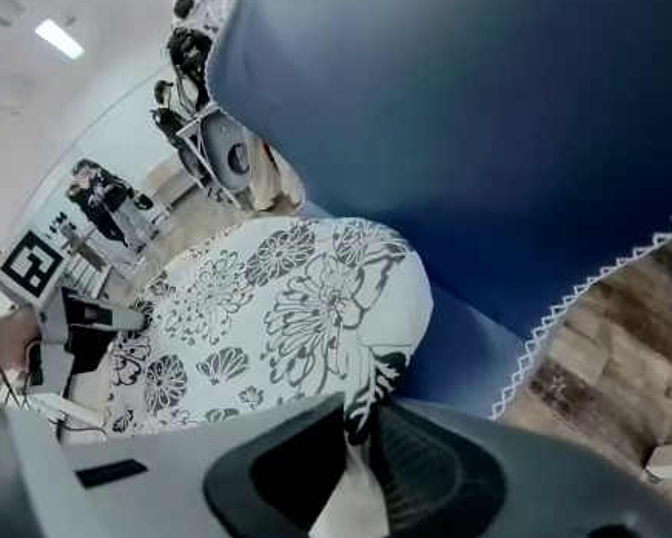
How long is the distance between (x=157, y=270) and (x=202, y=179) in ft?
7.37

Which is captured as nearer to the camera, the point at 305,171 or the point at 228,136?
the point at 305,171

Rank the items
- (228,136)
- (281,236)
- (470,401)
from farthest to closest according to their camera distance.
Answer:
(228,136) > (281,236) > (470,401)

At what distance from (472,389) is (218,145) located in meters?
1.49

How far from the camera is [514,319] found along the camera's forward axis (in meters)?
0.13

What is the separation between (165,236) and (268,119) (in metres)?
3.18

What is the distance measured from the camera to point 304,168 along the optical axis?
0.873 ft

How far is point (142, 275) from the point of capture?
213.4 cm

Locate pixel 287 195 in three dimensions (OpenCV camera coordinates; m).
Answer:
(-0.341, -0.514, 1.588)

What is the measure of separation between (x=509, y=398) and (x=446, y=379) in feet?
0.14

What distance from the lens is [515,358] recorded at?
12.1 centimetres

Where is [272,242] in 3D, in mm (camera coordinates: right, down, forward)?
(-70, -29, 253)

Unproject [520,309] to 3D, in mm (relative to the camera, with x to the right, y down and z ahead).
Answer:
(116, 25, 120)

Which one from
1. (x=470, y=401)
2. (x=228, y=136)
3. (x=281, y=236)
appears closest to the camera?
(x=470, y=401)

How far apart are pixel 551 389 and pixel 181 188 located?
189.25 inches

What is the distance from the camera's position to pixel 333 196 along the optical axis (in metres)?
0.25

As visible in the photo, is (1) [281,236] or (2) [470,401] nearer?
(2) [470,401]

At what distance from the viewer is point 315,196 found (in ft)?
0.97

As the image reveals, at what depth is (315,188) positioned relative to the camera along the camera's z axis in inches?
10.96

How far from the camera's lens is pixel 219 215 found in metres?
2.04

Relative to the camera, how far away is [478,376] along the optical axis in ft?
0.43

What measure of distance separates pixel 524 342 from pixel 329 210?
24.3 cm

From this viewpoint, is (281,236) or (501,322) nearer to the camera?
(501,322)
